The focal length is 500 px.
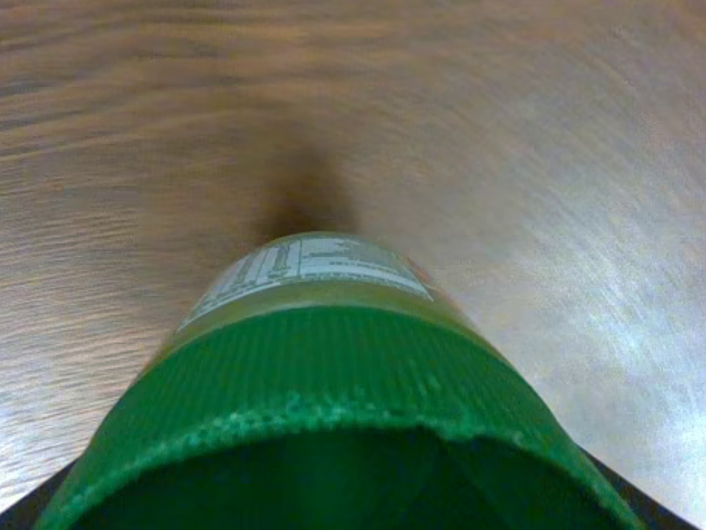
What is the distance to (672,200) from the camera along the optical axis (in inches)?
6.21

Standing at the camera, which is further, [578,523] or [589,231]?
[589,231]

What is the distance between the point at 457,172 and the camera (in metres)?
0.143

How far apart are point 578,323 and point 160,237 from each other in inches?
5.18

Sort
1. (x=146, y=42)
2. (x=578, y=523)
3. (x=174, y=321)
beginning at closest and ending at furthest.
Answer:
(x=578, y=523)
(x=146, y=42)
(x=174, y=321)

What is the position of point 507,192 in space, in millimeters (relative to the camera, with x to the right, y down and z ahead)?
(45, -21, 147)

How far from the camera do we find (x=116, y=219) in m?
0.130

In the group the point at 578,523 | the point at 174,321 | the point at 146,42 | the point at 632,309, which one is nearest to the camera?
the point at 578,523

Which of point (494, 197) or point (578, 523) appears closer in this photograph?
point (578, 523)

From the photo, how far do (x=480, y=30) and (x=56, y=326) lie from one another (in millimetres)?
140

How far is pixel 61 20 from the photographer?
4.54 inches

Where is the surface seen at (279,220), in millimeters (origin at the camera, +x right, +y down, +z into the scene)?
(-20, -12, 138)

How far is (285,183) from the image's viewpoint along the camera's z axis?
0.445 ft

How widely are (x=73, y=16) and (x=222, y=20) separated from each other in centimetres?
3.4

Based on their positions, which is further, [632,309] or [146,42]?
[632,309]

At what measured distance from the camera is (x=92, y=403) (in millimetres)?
144

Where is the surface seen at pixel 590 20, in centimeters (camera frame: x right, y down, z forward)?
(6.4, -6.6, 13.7)

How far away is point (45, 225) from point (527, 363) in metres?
0.148

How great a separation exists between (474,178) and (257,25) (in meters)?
0.071

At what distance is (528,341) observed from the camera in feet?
0.537

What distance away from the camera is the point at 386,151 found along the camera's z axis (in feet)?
0.452

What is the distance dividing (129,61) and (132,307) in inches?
2.53

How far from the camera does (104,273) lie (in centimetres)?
13.4
